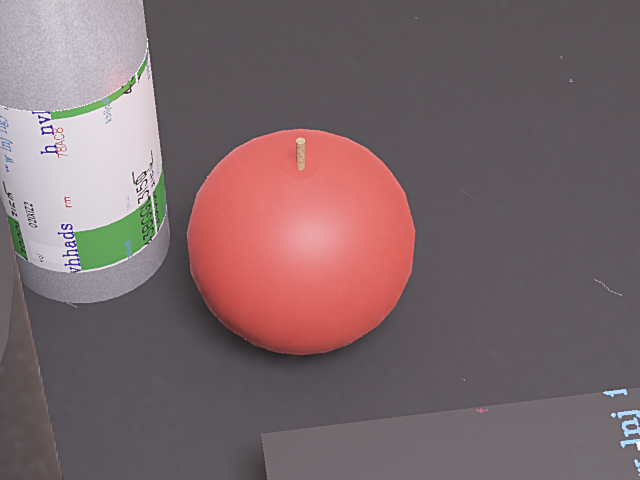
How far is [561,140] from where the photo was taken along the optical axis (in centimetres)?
46.2

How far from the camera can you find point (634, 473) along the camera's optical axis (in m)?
0.34

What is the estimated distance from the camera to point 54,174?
1.207ft

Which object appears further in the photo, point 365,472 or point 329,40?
point 329,40

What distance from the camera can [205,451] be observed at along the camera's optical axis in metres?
0.38

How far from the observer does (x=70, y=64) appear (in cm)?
34.1

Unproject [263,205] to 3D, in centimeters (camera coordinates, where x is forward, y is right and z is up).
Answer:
(35.8, -1.6, 0.9)

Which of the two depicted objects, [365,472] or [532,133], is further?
[532,133]

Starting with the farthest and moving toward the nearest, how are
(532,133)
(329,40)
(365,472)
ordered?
(329,40), (532,133), (365,472)

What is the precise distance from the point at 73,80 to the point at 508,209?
163 mm

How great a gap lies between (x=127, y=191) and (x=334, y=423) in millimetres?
91

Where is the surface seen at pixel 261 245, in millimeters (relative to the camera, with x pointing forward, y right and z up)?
(356, -16, -2)

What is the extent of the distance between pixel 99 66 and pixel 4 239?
0.09 m

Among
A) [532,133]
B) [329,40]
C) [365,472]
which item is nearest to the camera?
[365,472]

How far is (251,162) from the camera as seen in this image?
0.37 m

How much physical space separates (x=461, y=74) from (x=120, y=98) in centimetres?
16.7

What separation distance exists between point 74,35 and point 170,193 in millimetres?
111

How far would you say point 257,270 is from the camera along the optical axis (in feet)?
1.17

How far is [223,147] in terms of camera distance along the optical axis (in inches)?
18.04

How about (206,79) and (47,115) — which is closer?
(47,115)

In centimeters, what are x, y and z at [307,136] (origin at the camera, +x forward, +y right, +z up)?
(37.6, -0.4, 3.0)

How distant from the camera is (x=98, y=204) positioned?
1.248 ft

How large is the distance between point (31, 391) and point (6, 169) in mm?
105
